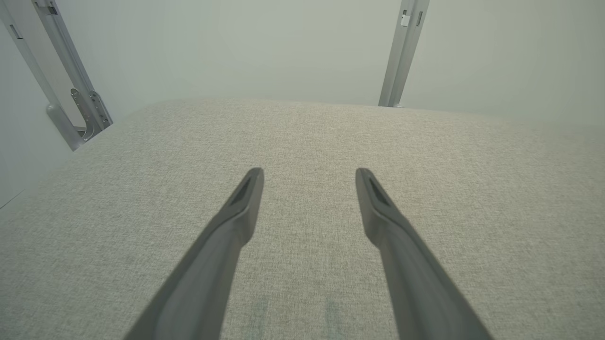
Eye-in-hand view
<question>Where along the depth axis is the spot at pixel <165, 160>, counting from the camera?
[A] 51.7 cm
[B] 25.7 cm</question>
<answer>[B] 25.7 cm</answer>
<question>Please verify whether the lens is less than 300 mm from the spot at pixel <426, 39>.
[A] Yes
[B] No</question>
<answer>[B] No</answer>
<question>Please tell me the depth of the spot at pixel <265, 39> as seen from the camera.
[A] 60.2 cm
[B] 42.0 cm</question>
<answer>[A] 60.2 cm</answer>
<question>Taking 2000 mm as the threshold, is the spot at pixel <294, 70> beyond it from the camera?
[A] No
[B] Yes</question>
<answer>[A] No</answer>
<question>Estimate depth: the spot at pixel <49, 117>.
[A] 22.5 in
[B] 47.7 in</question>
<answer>[A] 22.5 in</answer>
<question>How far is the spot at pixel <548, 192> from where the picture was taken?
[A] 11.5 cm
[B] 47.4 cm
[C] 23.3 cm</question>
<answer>[C] 23.3 cm</answer>
